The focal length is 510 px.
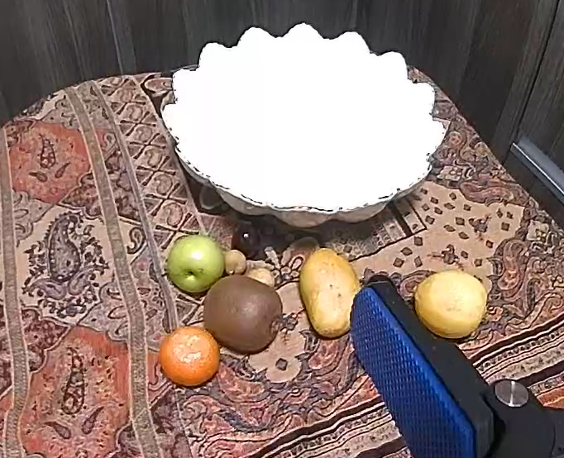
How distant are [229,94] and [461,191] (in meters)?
0.281

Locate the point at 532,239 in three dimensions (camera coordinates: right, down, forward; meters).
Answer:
(0.263, 0.021, 0.485)

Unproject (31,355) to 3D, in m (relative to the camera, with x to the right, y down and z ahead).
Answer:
(-0.198, 0.111, 0.375)

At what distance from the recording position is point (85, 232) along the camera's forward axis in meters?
0.459

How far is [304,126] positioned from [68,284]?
30.8 centimetres

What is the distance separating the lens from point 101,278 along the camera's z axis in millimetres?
429

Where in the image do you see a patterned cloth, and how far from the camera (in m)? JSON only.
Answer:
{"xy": [81, 373], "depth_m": 0.371}

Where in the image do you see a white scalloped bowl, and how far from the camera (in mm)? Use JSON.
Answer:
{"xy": [300, 128], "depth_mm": 564}

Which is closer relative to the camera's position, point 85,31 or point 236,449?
point 236,449

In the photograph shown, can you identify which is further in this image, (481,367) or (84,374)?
(481,367)

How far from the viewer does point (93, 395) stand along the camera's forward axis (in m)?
0.362

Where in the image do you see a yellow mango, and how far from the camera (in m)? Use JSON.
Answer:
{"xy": [327, 292], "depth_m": 0.410}

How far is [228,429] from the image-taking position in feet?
1.183

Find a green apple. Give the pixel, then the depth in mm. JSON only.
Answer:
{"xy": [195, 263], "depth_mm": 409}

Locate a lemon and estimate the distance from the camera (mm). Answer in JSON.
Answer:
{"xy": [448, 303], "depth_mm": 391}

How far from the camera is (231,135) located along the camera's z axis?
54.7 centimetres

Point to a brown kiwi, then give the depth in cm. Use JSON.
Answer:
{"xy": [242, 312], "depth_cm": 38.0}

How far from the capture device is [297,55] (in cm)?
58.8

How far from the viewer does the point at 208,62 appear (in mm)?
547

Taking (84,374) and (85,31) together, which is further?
(85,31)

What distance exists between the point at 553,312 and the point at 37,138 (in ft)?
1.921

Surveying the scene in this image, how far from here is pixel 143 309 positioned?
417 millimetres

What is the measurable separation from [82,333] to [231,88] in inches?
12.64
